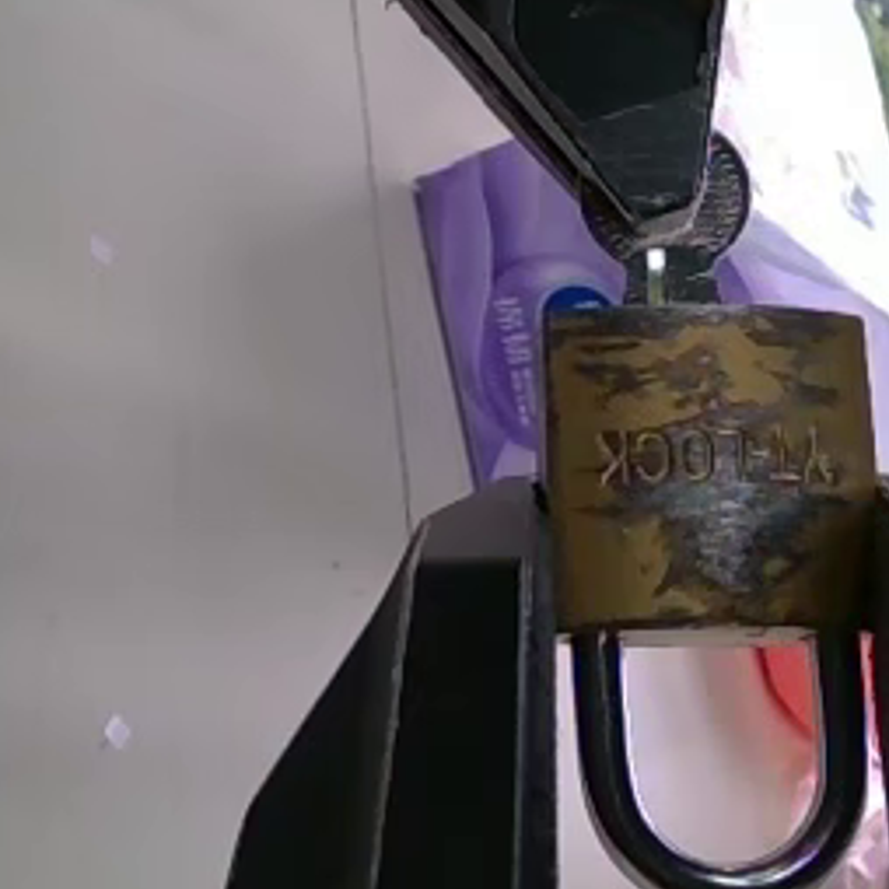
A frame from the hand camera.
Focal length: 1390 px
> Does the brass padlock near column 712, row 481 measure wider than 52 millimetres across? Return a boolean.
false
